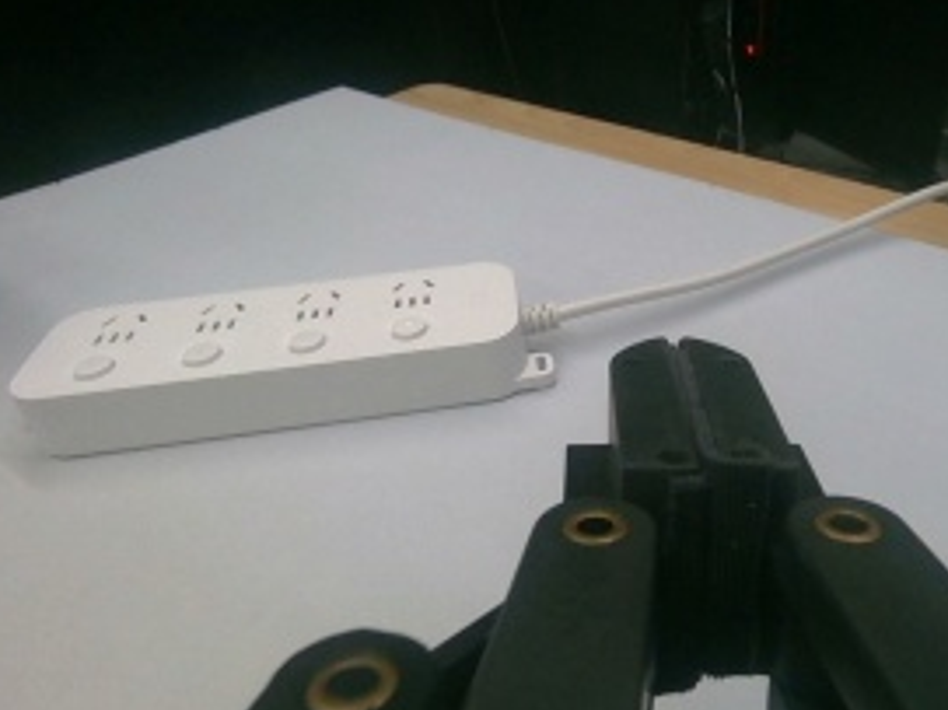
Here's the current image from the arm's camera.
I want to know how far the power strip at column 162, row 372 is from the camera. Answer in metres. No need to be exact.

0.30

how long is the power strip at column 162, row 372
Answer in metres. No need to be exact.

0.20

